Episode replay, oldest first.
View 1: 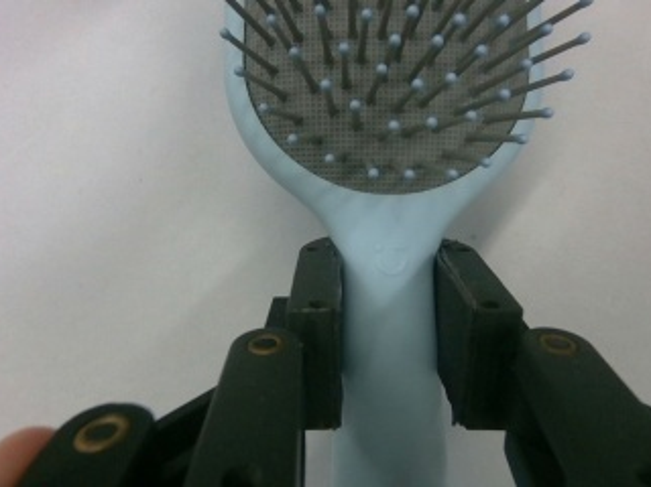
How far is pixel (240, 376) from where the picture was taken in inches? Pixel (240, 376) appears at a camera distance of 2.5 inches.
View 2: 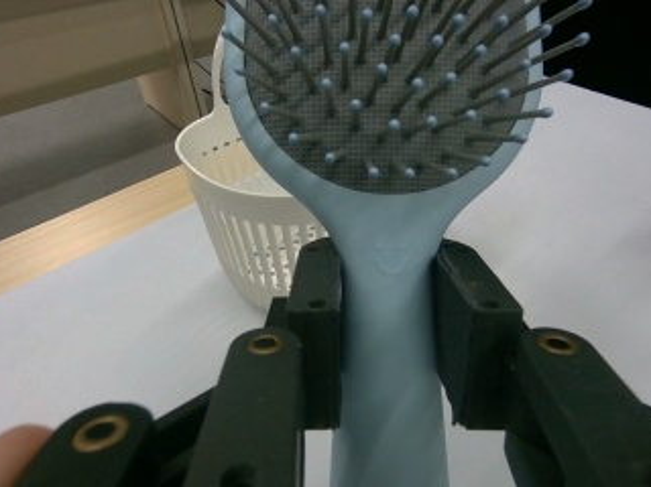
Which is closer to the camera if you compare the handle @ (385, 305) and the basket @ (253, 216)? Between the handle @ (385, 305) and the basket @ (253, 216), the one more in the foreground is the handle.
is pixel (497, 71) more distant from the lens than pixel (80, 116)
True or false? false
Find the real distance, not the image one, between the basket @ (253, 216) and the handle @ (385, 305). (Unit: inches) The distance separating the basket @ (253, 216) and the handle @ (385, 305) is roughly 5.2 inches.
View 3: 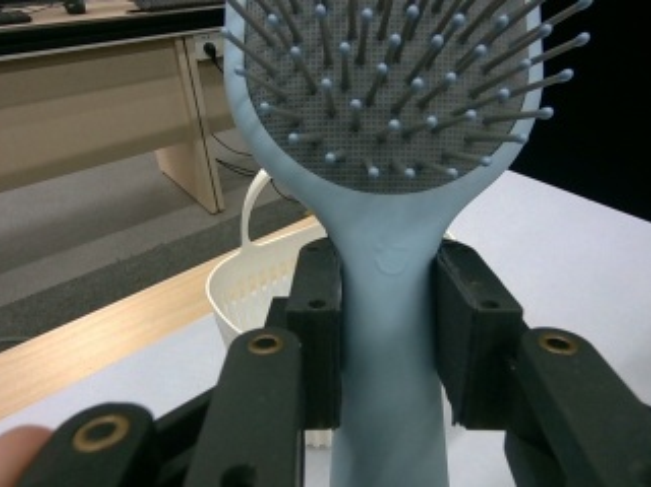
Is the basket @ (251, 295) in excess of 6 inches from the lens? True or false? true
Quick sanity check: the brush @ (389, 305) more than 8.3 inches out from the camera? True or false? false
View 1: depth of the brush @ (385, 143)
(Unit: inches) The distance between the lens and the brush @ (385, 143) is 3.5 inches.
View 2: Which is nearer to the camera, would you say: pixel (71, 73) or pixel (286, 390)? Depth-wise, of pixel (71, 73) and pixel (286, 390), the nearer is pixel (286, 390).
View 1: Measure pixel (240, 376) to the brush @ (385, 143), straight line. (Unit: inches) Between pixel (240, 376) and the brush @ (385, 143), the distance is 2.1 inches.
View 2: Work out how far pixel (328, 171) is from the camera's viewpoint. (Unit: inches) The estimated depth of pixel (328, 171) from the camera is 3.5 inches.
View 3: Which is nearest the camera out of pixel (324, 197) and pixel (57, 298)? Weighing pixel (324, 197) against pixel (57, 298) for camera distance, the nearer is pixel (324, 197).
